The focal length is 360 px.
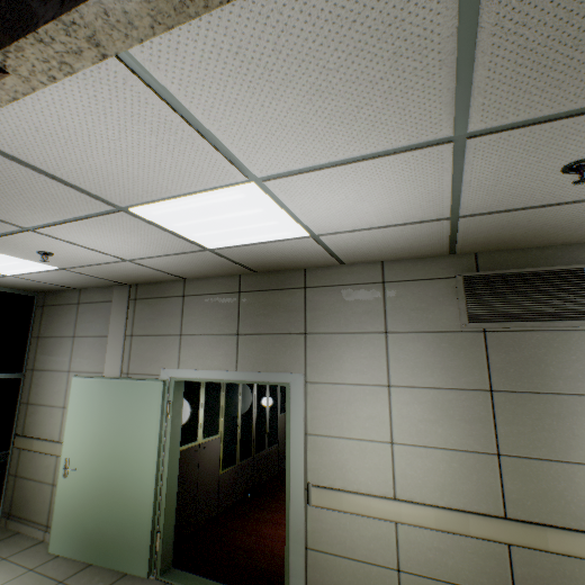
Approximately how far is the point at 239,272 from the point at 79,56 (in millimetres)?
3158

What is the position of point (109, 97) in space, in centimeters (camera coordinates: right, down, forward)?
(-69, -74, 128)

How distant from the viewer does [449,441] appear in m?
3.19

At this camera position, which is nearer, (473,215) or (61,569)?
(473,215)

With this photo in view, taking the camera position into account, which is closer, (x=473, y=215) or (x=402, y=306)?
(x=473, y=215)

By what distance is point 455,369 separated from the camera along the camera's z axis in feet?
10.7

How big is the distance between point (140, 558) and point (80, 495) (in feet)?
3.46

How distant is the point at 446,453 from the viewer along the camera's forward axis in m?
3.19

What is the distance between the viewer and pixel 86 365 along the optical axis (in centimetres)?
491

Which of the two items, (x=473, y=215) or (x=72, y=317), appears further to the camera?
(x=72, y=317)

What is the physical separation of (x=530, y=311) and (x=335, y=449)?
2.08 meters

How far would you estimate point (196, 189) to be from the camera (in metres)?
2.03

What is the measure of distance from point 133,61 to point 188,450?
4804mm

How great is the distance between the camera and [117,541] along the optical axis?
409 cm

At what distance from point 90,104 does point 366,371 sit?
10.00 ft

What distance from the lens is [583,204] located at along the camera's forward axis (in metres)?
2.29

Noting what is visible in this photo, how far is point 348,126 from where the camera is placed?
148cm

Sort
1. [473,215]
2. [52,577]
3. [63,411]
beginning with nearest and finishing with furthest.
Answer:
[473,215] < [52,577] < [63,411]

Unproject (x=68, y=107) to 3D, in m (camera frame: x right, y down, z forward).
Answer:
(-0.88, -0.73, 1.32)

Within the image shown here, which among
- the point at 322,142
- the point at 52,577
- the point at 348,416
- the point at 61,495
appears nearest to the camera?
the point at 322,142

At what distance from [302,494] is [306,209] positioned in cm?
274

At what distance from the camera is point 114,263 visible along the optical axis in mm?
3711

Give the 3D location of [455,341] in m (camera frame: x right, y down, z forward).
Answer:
(1.42, 0.42, 3.30)
